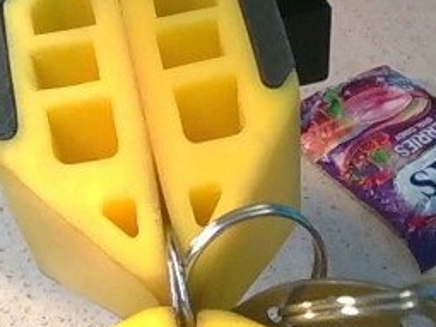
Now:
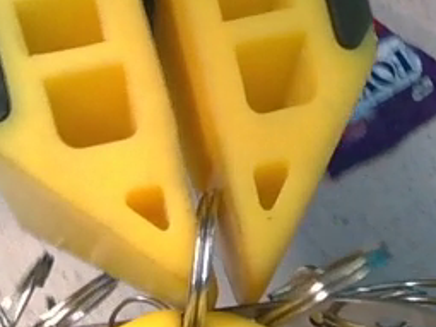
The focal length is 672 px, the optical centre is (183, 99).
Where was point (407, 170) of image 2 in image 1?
out of view
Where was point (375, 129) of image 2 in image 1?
out of view
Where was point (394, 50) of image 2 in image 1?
out of view
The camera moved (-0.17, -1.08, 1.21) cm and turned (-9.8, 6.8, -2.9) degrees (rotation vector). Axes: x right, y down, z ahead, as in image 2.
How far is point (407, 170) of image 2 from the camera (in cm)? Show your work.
In image 1: out of view, so can't triangulate
Estimated depth ~ 43.8 cm
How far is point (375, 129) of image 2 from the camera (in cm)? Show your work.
In image 1: out of view, so can't triangulate
Estimated depth ~ 43.8 cm
